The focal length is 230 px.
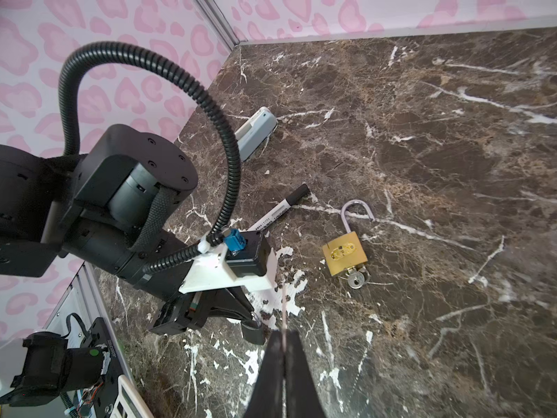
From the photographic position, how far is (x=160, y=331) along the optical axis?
235 mm

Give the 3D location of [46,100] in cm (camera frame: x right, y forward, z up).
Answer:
(-50.2, 51.6, 22.1)

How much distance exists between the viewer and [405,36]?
378 mm

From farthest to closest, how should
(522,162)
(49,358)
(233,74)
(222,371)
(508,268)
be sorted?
1. (233,74)
2. (49,358)
3. (222,371)
4. (522,162)
5. (508,268)

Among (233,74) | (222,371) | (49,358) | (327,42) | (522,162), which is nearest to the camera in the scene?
(522,162)

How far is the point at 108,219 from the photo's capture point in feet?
0.604

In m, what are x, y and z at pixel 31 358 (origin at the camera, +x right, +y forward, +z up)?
(-0.366, 0.353, -0.208)

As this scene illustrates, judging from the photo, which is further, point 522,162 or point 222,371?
point 222,371

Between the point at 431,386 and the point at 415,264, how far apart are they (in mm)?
106

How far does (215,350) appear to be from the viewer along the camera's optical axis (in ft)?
1.146

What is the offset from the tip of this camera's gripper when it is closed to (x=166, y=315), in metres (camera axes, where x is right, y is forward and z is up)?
(-0.109, 0.134, -0.046)

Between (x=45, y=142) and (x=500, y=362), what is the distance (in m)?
0.838

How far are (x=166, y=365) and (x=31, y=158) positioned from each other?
1.130 feet

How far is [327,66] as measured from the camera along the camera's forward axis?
1.475 feet

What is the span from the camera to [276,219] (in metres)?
0.379

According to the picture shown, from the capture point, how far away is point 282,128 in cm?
45.1

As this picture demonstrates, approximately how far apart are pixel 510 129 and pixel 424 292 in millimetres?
197

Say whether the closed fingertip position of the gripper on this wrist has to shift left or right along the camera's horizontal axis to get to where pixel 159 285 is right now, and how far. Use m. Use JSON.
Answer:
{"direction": "left", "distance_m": 0.115}

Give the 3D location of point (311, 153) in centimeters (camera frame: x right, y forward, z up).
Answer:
(5.5, 39.2, 8.7)

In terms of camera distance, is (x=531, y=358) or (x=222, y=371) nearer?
(x=531, y=358)

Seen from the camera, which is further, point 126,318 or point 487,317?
point 126,318

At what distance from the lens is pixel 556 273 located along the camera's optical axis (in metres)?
0.201

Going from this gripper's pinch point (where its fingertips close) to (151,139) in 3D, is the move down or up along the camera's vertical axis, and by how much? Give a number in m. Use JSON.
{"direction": "up", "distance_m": 0.103}

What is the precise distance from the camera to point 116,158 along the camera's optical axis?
0.512 ft

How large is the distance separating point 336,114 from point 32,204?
1.255 ft

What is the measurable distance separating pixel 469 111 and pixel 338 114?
0.575 ft

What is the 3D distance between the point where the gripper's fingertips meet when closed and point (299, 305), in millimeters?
227
